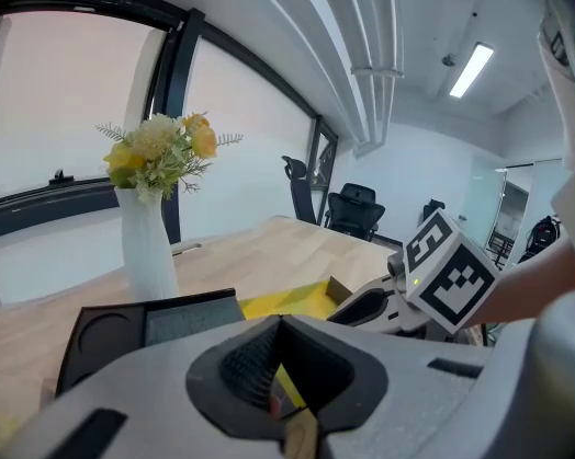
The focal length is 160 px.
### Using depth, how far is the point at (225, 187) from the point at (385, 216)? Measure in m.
3.34 m.

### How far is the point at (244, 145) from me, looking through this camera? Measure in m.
1.08 m.

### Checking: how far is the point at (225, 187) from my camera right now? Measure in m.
1.05 m.

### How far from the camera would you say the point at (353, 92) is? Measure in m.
1.43 m.

